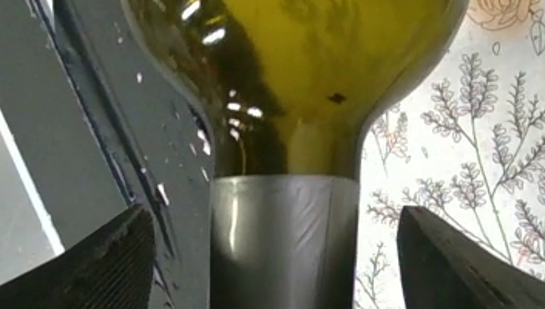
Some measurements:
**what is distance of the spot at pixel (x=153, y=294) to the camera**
Roughly 35.7 centimeters.

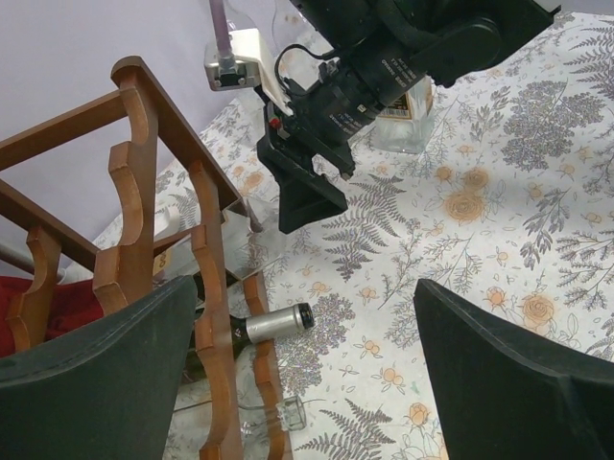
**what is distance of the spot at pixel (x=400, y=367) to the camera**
Roughly 40.5 centimeters.

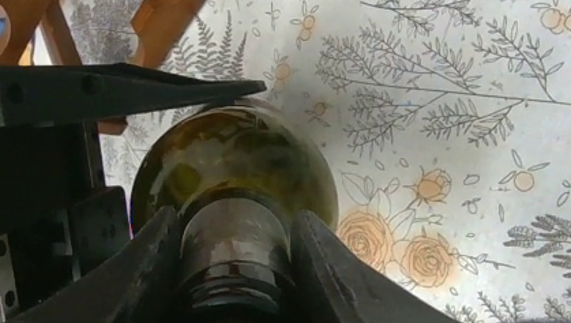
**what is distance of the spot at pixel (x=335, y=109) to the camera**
Roughly 36.4 centimeters.

